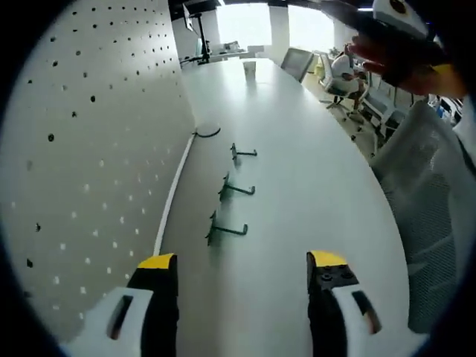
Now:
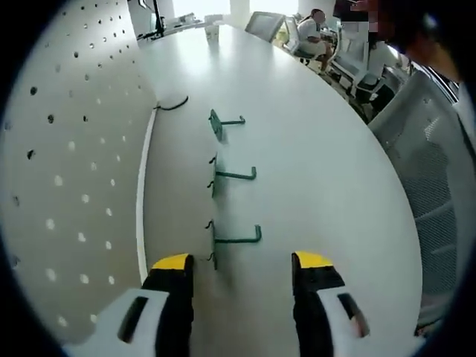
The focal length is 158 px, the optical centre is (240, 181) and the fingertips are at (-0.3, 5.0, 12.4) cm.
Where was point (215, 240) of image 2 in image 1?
[214, 227]
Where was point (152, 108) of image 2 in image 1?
[191, 133]
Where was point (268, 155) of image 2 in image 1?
[268, 180]
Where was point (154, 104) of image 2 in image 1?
[192, 129]
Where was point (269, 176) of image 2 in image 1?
[264, 194]
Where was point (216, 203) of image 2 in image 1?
[221, 205]
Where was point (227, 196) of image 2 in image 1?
[230, 202]
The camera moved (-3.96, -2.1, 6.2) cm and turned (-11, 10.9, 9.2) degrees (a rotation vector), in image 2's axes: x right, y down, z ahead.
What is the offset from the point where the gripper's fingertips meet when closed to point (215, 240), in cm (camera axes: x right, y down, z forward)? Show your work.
Same point in image 1: (214, 227)
Lens distortion: small
With the camera's turn undone = (214, 227) rotated by (11, -10.9, -9.2) degrees = (189, 203)
Disparity in y = 203 - 240 = -37 px
Pixels from centre = 203 - 181 = 22 px
Depth = (focal length * move down - pixels from centre * move ahead) / disparity = (158 * (-2.1) - 22 * 6.2) / (-37) = (-331.8 - 136.4) / (-37) = -468.2 / (-37) = 12.7 cm
Right of the camera ≈ -2.1 cm
Down from the camera ≈ 4.9 cm
From the fingertips = (right, down, depth) - fingertips = (-2.1, 4.9, 12.7) - (-0.3, 5.0, 12.4) = (-1.8, -0.1, 0.3) cm
Would the fingertips close on that exact spot? yes
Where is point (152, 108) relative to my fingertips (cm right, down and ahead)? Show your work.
Same point in image 1: (191, 133)
Lens distortion: too large to triangulate
Estimated depth ≈ 20.8 cm
Right of the camera ≈ -14.3 cm
Down from the camera ≈ -11.9 cm
From the fingertips = (right, down, depth) - fingertips = (-14.3, -11.9, 20.8) - (-0.3, 5.0, 12.4) = (-14.0, -16.9, 8.4) cm
Would the fingertips close on that exact spot? no
